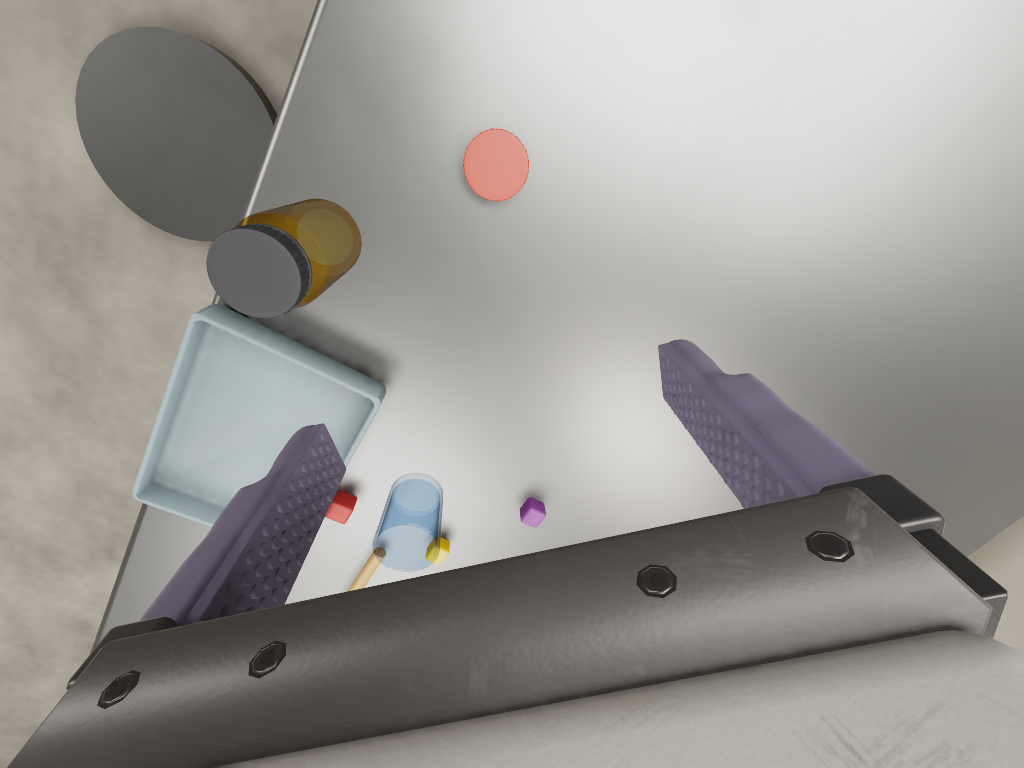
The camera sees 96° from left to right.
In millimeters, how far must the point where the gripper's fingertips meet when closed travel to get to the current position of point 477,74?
328

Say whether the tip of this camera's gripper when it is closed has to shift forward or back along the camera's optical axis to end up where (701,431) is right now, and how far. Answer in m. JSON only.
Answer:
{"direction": "back", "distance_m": 0.033}

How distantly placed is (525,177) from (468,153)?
0.163 ft

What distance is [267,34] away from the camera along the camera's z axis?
3.357ft

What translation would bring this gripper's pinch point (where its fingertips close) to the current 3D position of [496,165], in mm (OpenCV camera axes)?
(-7, -188, 223)

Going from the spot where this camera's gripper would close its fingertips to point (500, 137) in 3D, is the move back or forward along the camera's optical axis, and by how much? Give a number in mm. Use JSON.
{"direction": "forward", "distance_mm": 215}

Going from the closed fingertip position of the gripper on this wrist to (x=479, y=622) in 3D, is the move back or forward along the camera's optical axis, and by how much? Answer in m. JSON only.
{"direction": "back", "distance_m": 0.096}

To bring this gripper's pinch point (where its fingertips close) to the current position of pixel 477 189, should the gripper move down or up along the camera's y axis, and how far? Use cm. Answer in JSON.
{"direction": "up", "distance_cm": 17.1}

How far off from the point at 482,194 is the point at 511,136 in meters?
0.049

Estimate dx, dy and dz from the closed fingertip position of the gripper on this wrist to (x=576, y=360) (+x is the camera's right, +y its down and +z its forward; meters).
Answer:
(0.073, -0.033, 0.324)

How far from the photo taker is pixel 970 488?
0.588 m

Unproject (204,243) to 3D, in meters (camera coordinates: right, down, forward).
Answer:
(-0.814, -0.372, 1.213)

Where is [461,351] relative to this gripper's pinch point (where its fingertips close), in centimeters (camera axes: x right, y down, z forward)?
(-4.5, -4.2, 31.3)

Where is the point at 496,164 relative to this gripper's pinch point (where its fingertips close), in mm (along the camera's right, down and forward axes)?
(-7, -188, 223)

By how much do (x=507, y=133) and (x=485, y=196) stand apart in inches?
1.98

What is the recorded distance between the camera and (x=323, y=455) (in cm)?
14.6

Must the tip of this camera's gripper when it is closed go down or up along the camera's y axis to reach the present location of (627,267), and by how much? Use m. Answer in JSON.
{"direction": "up", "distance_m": 0.119}

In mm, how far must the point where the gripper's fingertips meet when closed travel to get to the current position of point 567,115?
325

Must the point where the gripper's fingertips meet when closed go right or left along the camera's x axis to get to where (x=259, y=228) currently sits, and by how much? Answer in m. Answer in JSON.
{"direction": "left", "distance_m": 0.147}

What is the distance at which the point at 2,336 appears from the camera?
4.249 ft
